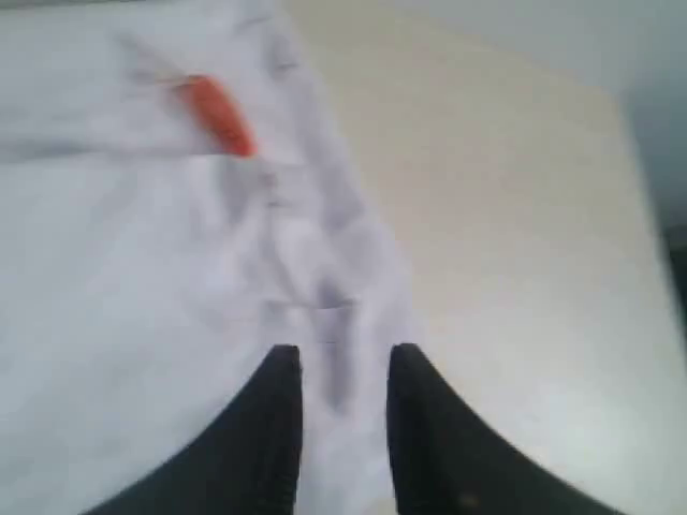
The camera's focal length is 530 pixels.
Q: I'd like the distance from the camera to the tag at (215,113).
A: approx. 27.3 cm
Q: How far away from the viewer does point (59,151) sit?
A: approx. 23.1 cm
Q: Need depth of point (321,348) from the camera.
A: approx. 26.9 cm
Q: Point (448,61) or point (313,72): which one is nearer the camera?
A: point (313,72)
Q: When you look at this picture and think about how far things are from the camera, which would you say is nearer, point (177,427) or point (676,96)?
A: point (177,427)
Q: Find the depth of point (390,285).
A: approx. 30.1 cm
